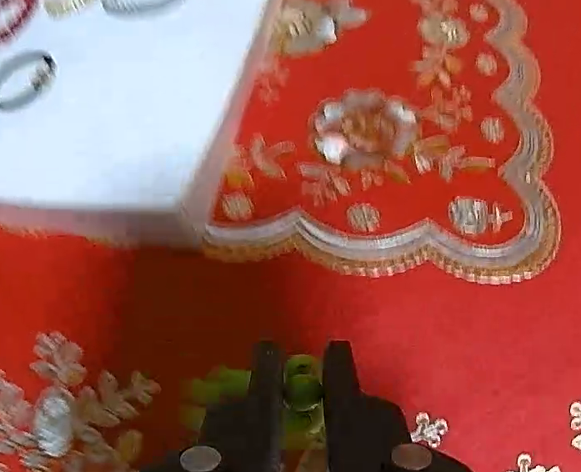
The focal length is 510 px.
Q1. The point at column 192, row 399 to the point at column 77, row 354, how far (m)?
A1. about 0.052 m

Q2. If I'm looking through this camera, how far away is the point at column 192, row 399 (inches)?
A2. about 6.9 in

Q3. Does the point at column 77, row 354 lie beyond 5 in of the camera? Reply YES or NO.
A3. YES

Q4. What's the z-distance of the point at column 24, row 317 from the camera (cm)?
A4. about 19.8 cm

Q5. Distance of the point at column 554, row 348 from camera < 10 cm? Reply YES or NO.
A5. NO

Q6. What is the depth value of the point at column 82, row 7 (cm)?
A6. about 29.9 cm

